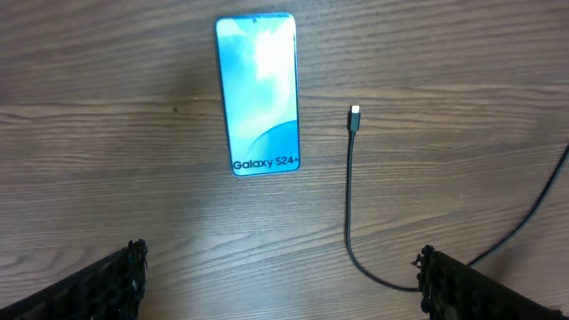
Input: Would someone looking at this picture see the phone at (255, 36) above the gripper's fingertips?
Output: Yes.
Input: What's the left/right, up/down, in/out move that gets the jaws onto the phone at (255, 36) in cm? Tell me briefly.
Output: It's 2.8cm left, 5.8cm up and 22.3cm forward.
